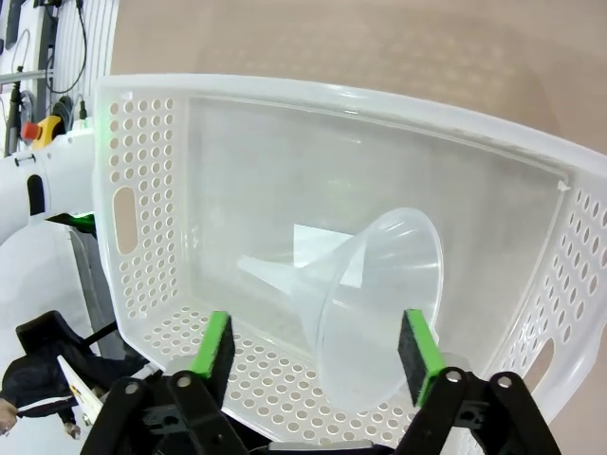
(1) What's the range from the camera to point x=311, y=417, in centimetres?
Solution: 21.5 centimetres.
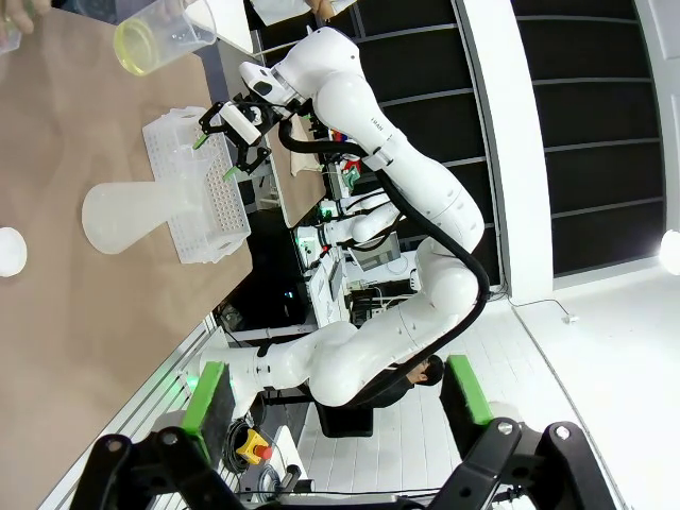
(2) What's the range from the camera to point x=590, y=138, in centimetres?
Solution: 418.2 centimetres.
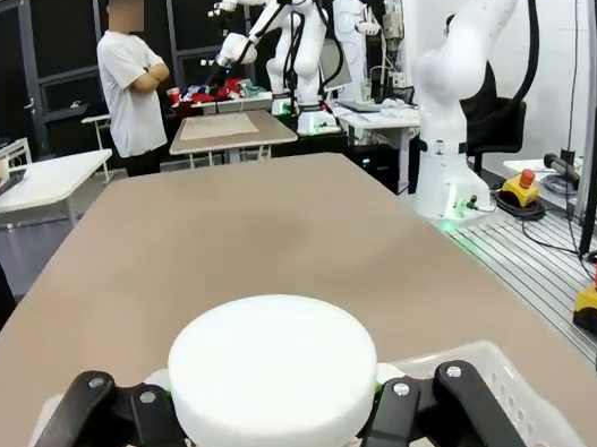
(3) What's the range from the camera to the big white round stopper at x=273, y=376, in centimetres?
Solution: 9.2 centimetres.
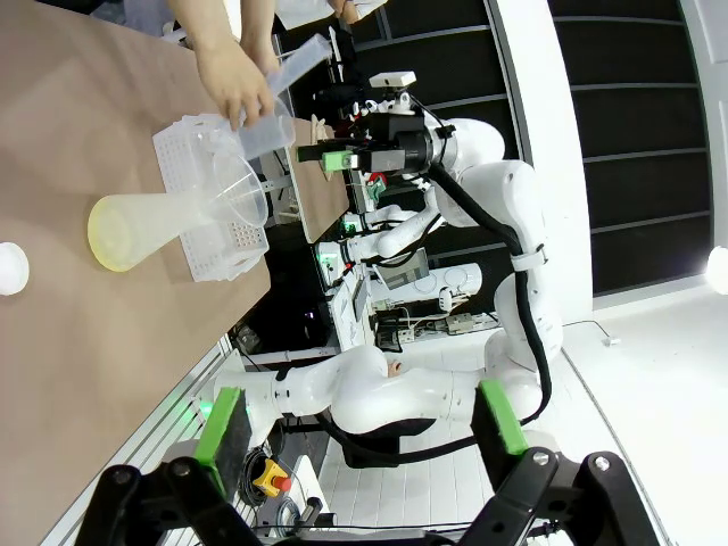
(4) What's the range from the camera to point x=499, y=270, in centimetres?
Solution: 503.9 centimetres.
